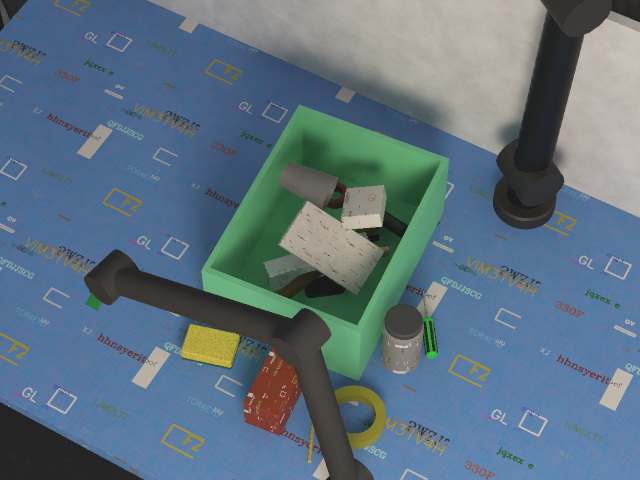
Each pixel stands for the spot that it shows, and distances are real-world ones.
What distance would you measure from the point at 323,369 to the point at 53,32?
1.276 meters

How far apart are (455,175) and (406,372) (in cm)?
45.0

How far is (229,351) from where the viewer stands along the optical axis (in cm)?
279.6

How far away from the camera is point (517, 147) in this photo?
285.2 cm

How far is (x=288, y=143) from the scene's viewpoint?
290.9cm

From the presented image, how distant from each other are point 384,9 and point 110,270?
0.838 m

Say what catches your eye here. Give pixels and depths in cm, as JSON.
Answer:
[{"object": "jar", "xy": [402, 339], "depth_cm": 270.2}]

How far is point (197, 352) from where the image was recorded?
2795 mm

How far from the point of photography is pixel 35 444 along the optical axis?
11.950 ft

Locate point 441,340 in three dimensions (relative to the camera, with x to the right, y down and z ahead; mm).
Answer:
(219, 181, 2842)

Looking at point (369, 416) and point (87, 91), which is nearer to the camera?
point (369, 416)

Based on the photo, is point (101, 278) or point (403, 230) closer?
point (101, 278)

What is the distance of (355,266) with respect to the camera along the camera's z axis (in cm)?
282.9

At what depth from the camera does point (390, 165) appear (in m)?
2.932

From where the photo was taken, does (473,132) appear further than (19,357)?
Yes

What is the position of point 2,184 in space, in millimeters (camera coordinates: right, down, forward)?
(-610, -107, 3030)

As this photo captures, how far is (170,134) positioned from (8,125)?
0.321 m

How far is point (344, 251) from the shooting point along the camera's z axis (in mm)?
2826
